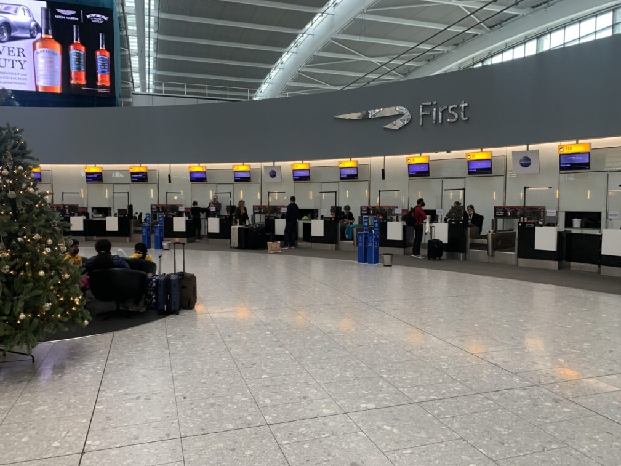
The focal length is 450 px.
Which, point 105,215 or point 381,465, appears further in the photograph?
point 105,215

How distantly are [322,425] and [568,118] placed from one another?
31.9ft

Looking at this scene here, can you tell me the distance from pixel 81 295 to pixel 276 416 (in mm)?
2256

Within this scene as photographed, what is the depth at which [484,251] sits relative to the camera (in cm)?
1161

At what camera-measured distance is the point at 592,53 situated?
9.55 metres

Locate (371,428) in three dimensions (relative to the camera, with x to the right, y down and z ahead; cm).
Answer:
(38, 123, 286)

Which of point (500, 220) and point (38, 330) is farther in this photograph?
point (500, 220)

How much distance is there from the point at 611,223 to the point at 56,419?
1152 centimetres

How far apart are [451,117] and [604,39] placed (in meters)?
3.65

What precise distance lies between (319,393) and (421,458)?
1.03m

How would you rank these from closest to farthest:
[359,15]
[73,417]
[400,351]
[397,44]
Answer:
1. [73,417]
2. [400,351]
3. [359,15]
4. [397,44]

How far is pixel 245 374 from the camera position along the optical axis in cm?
379

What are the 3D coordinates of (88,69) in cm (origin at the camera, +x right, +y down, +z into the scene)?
(-787, -580, 1609)

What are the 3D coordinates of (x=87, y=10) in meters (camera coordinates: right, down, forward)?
(-7.62, -7.60, 15.48)

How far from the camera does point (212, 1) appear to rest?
15.6 m

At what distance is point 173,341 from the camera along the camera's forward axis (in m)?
4.71

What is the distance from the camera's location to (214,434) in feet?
9.10

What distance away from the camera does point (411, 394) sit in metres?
3.40

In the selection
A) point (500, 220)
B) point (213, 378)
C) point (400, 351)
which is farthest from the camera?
point (500, 220)

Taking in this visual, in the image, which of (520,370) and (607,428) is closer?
(607,428)

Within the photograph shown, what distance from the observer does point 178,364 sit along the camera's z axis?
13.2 feet

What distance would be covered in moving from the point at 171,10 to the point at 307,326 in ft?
49.2

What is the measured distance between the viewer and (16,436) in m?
2.76
